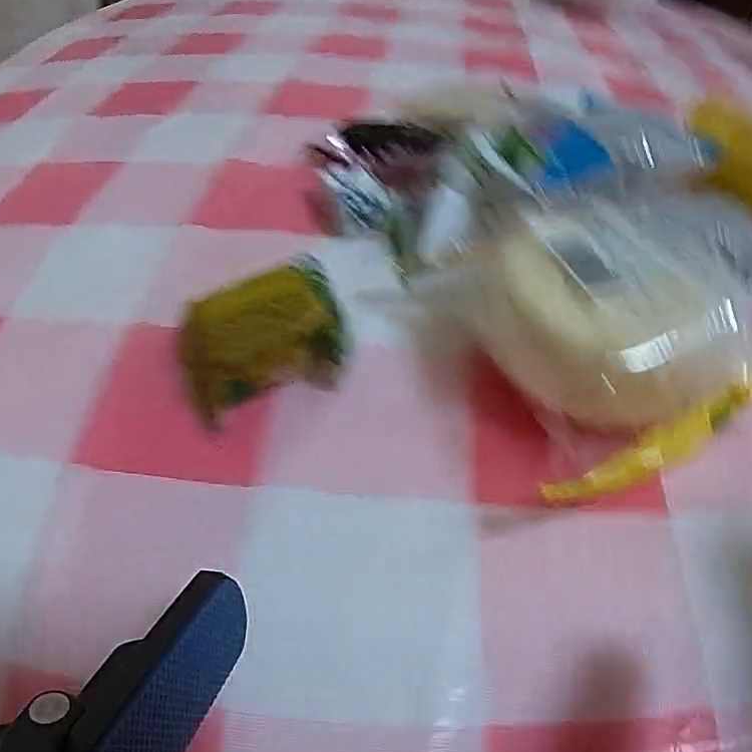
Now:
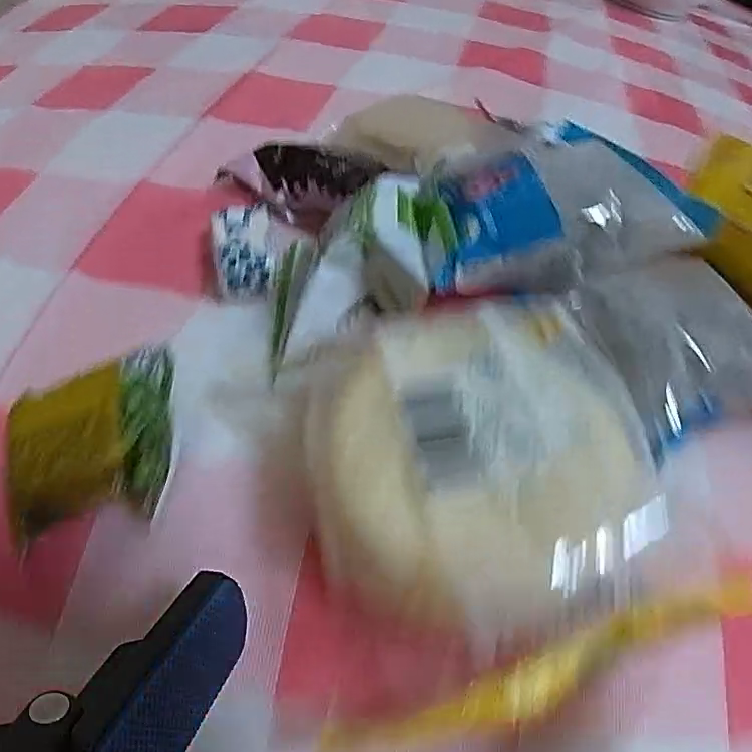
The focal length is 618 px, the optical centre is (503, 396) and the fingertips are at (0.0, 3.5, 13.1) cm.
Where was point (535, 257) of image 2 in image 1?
[593, 180]
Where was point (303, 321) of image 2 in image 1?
[437, 230]
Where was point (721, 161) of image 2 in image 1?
[710, 115]
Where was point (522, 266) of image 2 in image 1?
[584, 187]
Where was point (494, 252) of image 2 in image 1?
[562, 178]
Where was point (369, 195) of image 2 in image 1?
[467, 138]
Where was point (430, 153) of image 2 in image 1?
[484, 118]
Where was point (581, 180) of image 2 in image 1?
[613, 126]
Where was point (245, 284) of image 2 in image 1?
[364, 219]
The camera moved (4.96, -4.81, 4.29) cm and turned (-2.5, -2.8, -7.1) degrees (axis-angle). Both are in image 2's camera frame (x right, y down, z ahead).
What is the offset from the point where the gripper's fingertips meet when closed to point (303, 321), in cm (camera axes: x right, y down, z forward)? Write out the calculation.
In image 1: (437, 230)
Lens distortion: small
Without the rotation = (437, 230) rotated by (2.5, 2.8, 7.1) degrees = (490, 196)
Disparity in x = 490 − 303 = 187 px
Pixels from centre = 490 − 503 = -13 px
Depth = (focal length × move right − pixels from centre × move ahead) ÷ disparity = (618 × 4.96 − (-13) × 4.29) ÷ 187 = (3065.28 − (-55.77)) ÷ 187 = 3121.05 ÷ 187 = 16.7 cm
Right of the camera ≈ -5.6 cm
Down from the camera ≈ -2.1 cm
Offset = (right, down, depth) − fingertips = (-5.6, -2.1, 16.7) − (0.0, 3.5, 13.1) = (-5.6, -5.6, 3.6) cm
Would closing now pinch that exact spot? no
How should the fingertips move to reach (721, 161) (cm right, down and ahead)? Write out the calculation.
In image 1: (710, 115)
Lens distortion: too large to triangulate
Depth ≈ 23.5 cm
Right of the camera ≈ 9.1 cm
Down from the camera ≈ -9.9 cm
Offset = (right, down, depth) − fingertips = (9.1, -9.9, 23.5) − (0.0, 3.5, 13.1) = (9.1, -13.4, 10.4) cm
Would closing now pinch that exact spot? no
